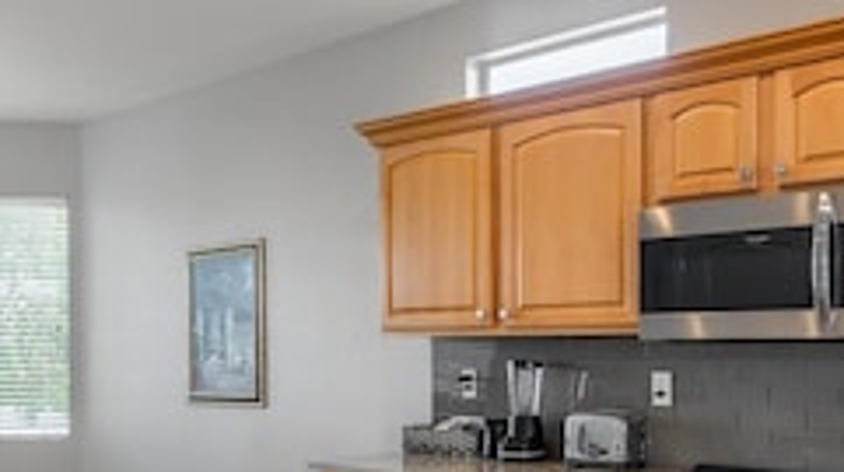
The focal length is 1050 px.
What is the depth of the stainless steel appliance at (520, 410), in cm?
391.4
